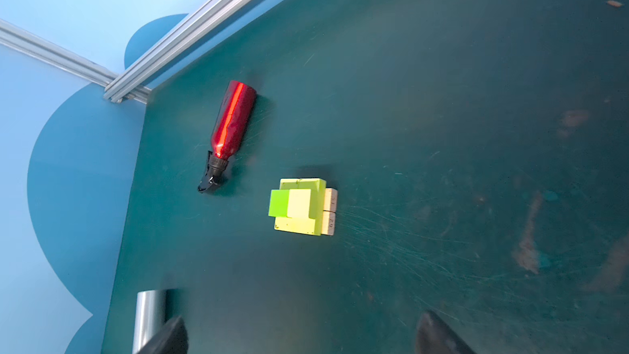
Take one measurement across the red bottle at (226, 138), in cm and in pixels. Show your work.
Actual size ≈ 4.6 cm
Edges: (212, 134), (240, 143)
Size in the image = √((240 − 212)² + (143 − 134)²) = 29 px
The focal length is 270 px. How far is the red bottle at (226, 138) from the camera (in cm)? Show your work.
Distance from the camera = focal length × actual size / size in the image = 270 × 4.6 / 29 = 42.8 cm
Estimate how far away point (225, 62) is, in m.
0.550
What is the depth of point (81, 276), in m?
0.646
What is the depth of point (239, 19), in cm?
52.7
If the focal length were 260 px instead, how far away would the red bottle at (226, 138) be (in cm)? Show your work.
Distance from the camera = focal length × actual size / size in the image = 260 × 4.6 / 29 = 41.2 cm
